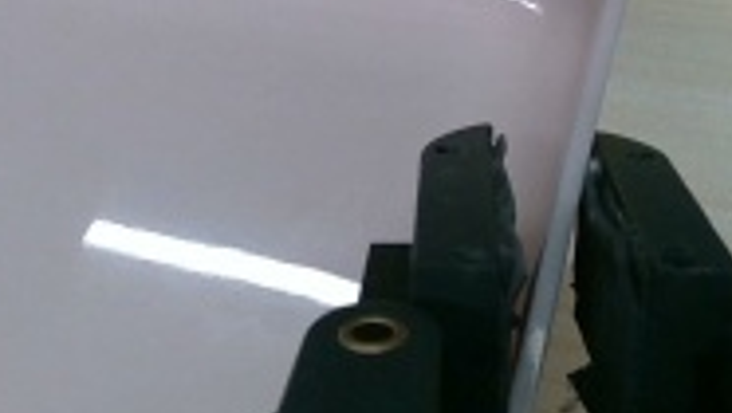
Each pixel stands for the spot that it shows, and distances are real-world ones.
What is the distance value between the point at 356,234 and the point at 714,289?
10.4 centimetres

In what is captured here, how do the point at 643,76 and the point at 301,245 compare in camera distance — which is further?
the point at 643,76

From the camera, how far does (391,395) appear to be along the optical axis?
0.217 feet

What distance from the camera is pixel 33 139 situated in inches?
7.76

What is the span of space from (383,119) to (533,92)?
31 mm

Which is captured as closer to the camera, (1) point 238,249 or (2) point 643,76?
(1) point 238,249

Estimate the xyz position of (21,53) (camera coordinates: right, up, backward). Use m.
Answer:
(-0.079, 0.036, -0.205)

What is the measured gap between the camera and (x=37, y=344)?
0.183 meters

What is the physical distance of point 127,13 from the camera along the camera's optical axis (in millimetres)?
200

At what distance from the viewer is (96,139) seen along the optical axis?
0.193 metres

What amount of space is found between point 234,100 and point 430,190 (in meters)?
0.102

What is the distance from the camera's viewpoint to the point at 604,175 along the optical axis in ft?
0.311

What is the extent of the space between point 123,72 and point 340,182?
2.30 inches

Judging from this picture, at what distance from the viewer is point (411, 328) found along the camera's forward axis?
2.92 inches

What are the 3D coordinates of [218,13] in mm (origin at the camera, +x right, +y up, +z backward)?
(-33, 44, -194)

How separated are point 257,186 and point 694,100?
103 millimetres

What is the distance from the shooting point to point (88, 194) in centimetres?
19.0

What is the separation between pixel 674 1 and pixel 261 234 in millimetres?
114

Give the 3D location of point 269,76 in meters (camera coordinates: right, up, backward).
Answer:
(-0.020, 0.028, -0.187)

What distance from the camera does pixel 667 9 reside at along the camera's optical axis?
0.201 meters
